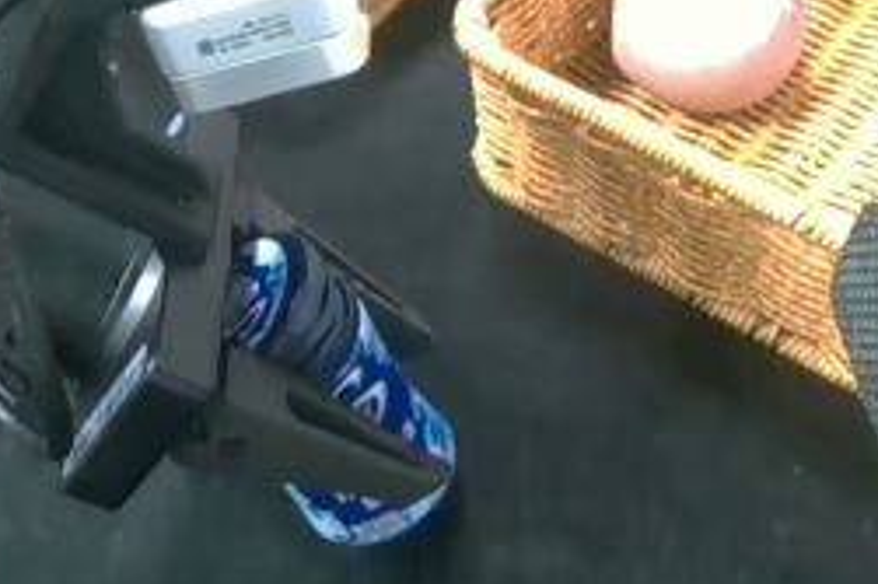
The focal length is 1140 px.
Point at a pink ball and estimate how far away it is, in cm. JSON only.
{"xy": [708, 5], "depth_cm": 37.4}
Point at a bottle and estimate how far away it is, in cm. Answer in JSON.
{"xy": [302, 326], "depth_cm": 28.5}
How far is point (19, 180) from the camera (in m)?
0.250
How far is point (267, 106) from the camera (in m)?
0.460
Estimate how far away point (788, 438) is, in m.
0.335
